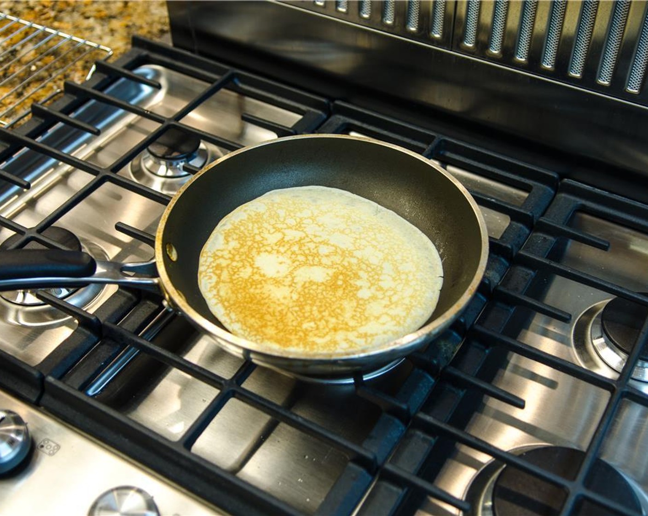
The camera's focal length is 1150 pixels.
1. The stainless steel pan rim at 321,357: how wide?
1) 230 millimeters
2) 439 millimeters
1
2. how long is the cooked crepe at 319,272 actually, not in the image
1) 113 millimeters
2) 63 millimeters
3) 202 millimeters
3
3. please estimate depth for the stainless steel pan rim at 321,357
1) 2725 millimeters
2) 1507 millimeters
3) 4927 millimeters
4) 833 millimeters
4
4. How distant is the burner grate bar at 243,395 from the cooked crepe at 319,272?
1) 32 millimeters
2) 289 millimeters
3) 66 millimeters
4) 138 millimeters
4
